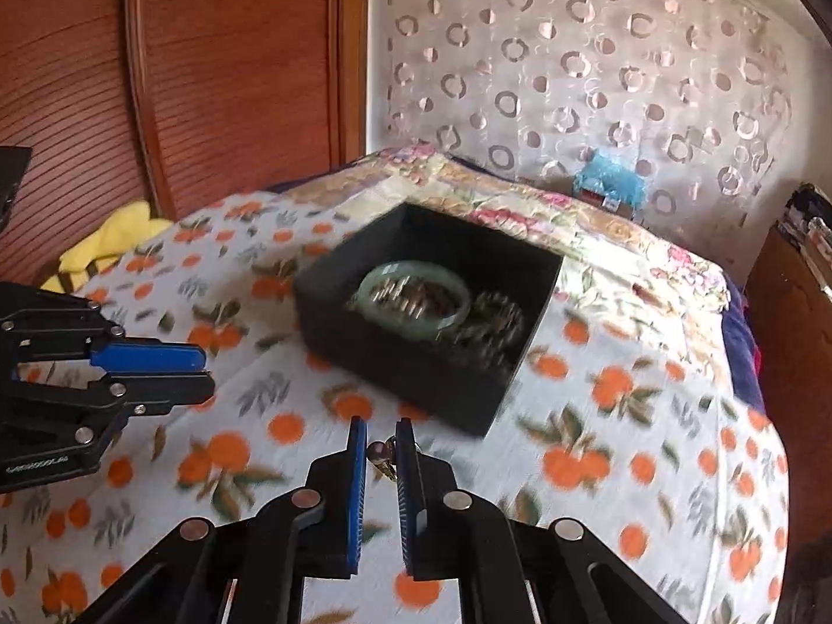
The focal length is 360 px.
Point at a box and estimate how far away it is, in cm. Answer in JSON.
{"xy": [442, 379], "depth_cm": 17.0}
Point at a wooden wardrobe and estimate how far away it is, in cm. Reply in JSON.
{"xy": [178, 75], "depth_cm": 59.5}
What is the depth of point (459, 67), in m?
1.528
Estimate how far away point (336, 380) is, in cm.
21.7
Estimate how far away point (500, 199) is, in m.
1.102
